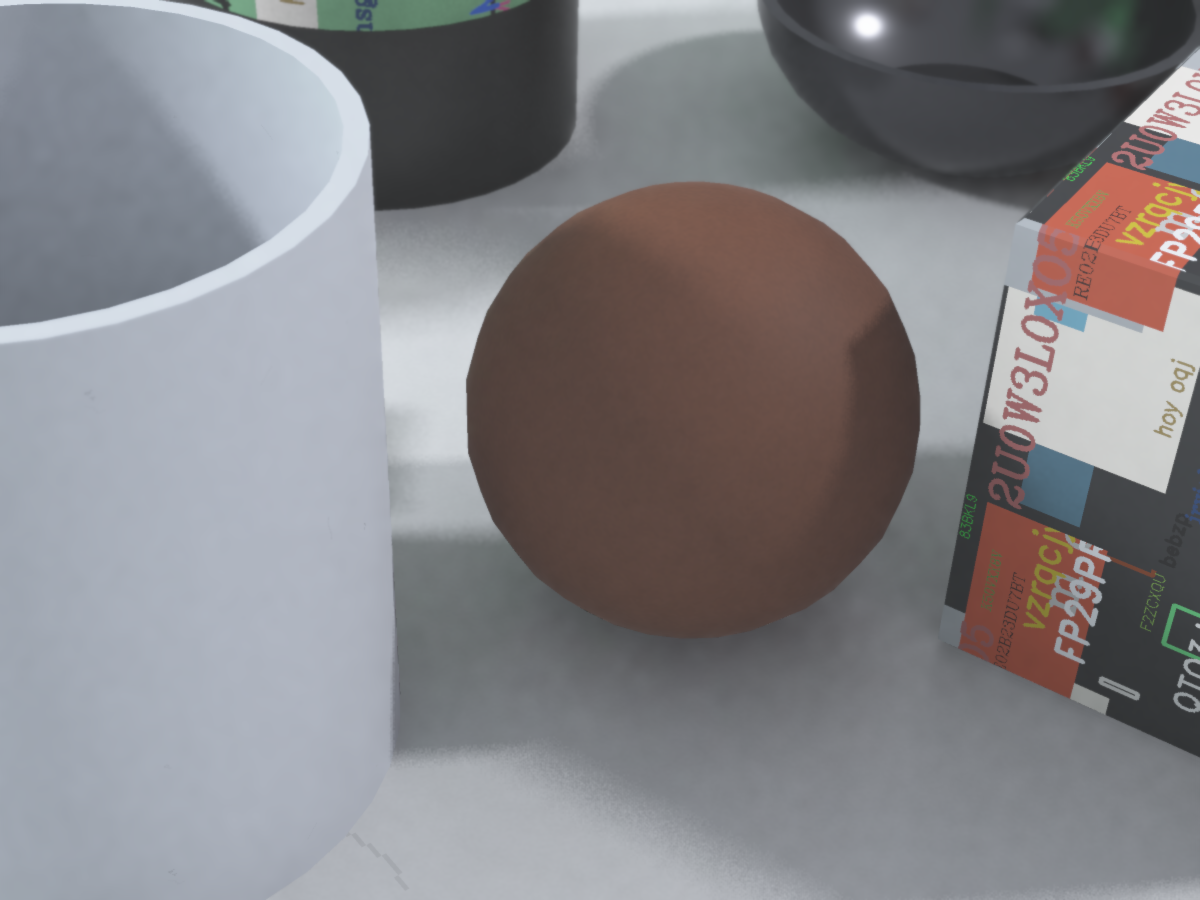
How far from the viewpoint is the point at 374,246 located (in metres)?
0.221

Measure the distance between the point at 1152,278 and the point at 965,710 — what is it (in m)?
0.074

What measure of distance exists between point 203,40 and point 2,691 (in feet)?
0.289

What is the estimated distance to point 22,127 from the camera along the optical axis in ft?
0.819

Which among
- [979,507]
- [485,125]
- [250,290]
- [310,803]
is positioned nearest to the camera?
[250,290]

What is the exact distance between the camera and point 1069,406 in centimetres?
24.8

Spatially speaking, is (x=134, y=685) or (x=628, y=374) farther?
(x=628, y=374)

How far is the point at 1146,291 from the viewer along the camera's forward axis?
233 millimetres

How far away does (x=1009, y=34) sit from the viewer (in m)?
0.437

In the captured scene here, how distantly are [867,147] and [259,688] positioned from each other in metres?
0.218

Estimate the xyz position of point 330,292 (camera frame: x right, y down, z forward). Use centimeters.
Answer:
(-3.0, -1.7, 20.4)

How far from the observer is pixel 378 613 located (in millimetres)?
242

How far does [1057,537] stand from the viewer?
260mm

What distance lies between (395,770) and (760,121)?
209 mm

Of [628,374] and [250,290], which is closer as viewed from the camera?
[250,290]

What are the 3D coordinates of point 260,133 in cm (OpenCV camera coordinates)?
(-4.5, -4.1, 24.3)

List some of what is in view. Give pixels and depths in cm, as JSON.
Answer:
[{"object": "ball", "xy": [692, 410], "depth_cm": 24.0}]

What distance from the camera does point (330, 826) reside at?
24.6cm
